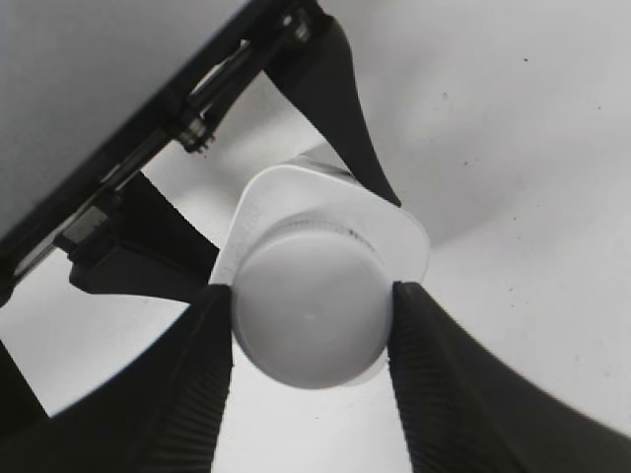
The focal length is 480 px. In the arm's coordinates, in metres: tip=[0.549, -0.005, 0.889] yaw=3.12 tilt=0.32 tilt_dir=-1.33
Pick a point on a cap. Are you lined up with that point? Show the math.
Cap: at (310, 314)
Where the gripper would land: (312, 319)
Error right in the picture ~ 0.000 m
Error up in the picture ~ 0.003 m
Picture right, in the arm's axes = (cos(yaw), sin(yaw)) = (cos(3.12), sin(3.12)) = (-1.000, 0.022)
Picture up, in the arm's axes = (-sin(yaw), cos(yaw)) = (-0.022, -1.000)
Move = error right * picture right + error up * picture up = 0.000 * (-1.000, 0.022) + 0.003 * (-0.022, -1.000) = (0.000, -0.003) m
Goal = tip + move = (0.549, -0.005) + (0.000, -0.003) = (0.549, -0.008) m
Distance to move = sqrt(0.000**2 + (-0.003)**2) = 0.003 m
Lined up (within 0.02 m)? 0.003 < 0.02, so yes
